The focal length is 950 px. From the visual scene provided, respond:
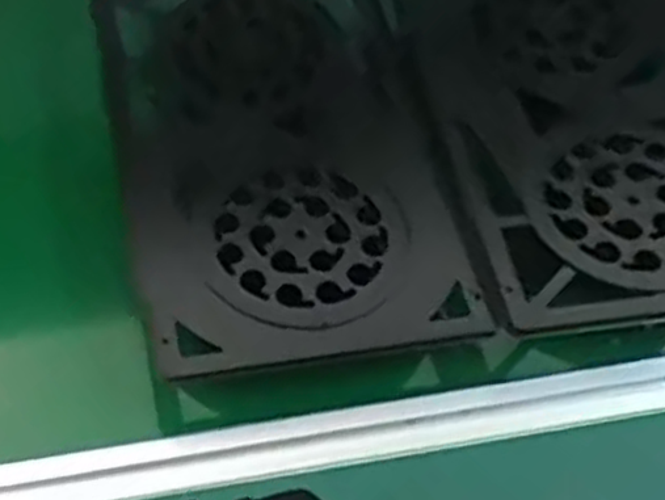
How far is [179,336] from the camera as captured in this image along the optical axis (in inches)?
26.30

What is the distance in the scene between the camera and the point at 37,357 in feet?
2.441

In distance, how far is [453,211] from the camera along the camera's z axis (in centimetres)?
75.5

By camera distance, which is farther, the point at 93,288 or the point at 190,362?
the point at 93,288

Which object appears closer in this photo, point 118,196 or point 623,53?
point 118,196

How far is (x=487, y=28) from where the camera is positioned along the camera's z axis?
84.7 cm

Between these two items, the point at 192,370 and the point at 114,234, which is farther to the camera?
the point at 114,234

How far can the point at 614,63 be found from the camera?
33.30 inches

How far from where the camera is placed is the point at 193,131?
0.786 metres

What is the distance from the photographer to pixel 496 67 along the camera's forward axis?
0.831 meters

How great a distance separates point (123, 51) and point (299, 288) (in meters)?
0.277

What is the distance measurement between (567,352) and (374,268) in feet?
0.545

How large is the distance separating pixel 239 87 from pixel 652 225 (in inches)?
13.13

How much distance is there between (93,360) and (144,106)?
21.3 cm

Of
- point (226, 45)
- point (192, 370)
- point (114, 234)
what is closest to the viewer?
point (192, 370)

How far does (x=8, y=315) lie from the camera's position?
0.739 metres

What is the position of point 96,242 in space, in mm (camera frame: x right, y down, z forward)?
(-185, -7, 739)

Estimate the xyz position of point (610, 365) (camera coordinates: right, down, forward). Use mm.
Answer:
(200, 87, 741)

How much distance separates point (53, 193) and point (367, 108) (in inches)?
10.20

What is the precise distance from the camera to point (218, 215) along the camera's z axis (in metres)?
0.729

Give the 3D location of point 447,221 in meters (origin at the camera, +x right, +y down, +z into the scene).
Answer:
(0.083, -0.019, 0.748)

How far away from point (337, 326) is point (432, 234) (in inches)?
4.24

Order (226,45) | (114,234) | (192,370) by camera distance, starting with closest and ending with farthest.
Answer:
(192,370)
(114,234)
(226,45)
